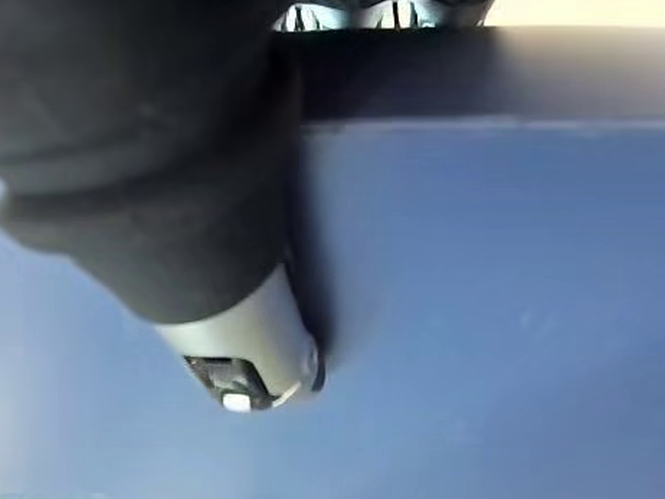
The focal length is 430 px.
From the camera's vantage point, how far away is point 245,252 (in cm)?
7.0

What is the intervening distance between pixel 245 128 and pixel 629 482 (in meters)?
0.140

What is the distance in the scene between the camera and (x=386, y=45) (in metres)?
0.087

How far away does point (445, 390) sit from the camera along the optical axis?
0.355 feet

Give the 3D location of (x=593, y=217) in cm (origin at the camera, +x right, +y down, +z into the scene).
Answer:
(4.3, -0.5, 7.8)

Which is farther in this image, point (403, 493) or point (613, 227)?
point (403, 493)

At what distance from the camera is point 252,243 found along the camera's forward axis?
0.229ft

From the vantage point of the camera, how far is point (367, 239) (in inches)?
3.33

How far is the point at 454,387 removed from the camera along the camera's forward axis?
0.107 meters

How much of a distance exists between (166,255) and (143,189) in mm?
12

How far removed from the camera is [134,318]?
0.392 ft

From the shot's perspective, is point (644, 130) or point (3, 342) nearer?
point (644, 130)

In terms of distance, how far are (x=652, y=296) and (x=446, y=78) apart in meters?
0.055

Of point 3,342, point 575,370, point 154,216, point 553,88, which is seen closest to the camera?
point 154,216

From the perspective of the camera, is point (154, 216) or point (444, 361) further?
point (444, 361)

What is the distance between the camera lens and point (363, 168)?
0.078 metres

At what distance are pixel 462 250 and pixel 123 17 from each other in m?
0.065

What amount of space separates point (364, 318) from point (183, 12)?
0.225ft

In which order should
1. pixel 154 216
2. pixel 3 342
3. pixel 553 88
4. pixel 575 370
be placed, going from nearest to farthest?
pixel 154 216 → pixel 553 88 → pixel 575 370 → pixel 3 342

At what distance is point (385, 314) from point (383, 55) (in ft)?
0.171

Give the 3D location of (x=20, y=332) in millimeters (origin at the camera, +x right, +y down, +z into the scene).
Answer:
(-103, 27, 133)

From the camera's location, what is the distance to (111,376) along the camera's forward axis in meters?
0.143

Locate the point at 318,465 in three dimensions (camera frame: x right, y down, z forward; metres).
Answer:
(-0.005, 0.070, 0.141)
